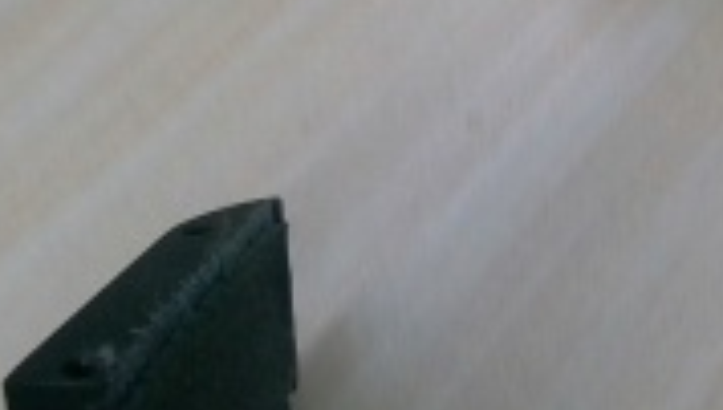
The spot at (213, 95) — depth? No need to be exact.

13 cm

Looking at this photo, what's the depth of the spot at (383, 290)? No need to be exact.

11 cm

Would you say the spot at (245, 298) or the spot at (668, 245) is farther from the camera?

the spot at (668, 245)

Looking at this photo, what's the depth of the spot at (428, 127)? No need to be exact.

12 cm

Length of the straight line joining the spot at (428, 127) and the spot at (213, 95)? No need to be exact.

3 cm

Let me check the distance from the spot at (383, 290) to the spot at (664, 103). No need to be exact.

5 cm

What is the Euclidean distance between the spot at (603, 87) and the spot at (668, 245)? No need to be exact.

3 cm

